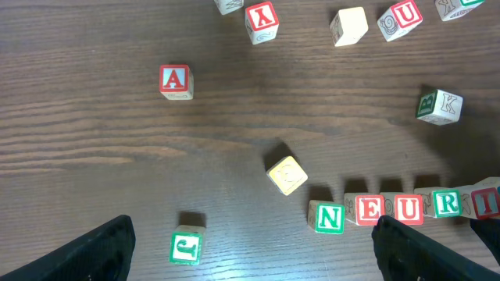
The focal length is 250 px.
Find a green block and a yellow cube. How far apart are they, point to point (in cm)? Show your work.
Green block: pixel (447, 198), depth ≈ 26.0 cm
Yellow cube: pixel (287, 175), depth ≈ 26.1 cm
Gap in the image plane ≈ 16.8 cm
Depth gap = 26.1 − 26.0 = 0.1 cm
Distance = √(gap in the image plane² + depth gap²) = √(16.8² + 0.1²) = 16.8 cm
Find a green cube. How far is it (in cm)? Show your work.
Pixel: (326, 215)
Edges: (307, 215), (344, 218)
Size in pixels = √((344 − 307)² + (218 − 215)²) = 37 px
True size ≈ 3.7 cm
Distance from the camera = focal length × true size ÷ size in pixels = 250 × 3.7 ÷ 37 = 25.0 cm
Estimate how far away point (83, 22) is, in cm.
29.8
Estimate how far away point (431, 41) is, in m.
0.318
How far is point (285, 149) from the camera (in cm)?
29.4
